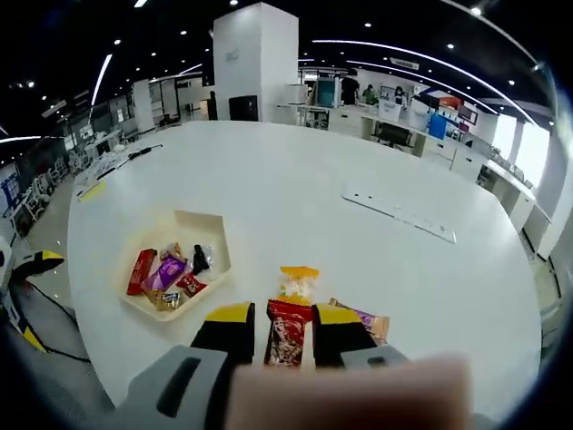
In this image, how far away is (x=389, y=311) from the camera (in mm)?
205

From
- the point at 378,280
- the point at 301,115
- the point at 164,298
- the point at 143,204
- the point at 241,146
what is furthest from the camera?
the point at 301,115

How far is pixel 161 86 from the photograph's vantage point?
4213 mm

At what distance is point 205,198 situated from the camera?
16.24 inches

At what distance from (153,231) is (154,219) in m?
0.07

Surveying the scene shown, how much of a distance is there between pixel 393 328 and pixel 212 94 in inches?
155.07

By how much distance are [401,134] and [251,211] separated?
307.4 cm

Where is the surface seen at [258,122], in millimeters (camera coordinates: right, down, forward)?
(-177, -587, 1110)

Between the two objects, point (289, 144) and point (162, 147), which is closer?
point (289, 144)

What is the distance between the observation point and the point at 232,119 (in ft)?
8.08

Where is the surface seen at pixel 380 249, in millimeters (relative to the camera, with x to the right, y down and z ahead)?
(161, 59, 295)

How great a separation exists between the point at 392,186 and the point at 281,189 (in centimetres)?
30.8

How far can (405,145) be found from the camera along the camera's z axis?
2489 mm

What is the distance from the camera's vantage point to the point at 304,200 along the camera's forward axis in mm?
405

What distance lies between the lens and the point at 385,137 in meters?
2.61

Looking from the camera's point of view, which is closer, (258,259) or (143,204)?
(258,259)

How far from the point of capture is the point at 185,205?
39.0 centimetres

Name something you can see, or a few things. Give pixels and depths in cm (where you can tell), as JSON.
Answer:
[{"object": "tan wafer packet", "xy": [376, 326], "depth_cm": 17.6}, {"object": "cream hexagonal tray", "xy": [201, 224], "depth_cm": 31.2}, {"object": "orange-ended candy bag", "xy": [297, 282], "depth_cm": 22.9}, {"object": "red snack packet", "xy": [287, 332]}, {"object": "white table", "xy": [295, 180], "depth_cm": 47.9}]
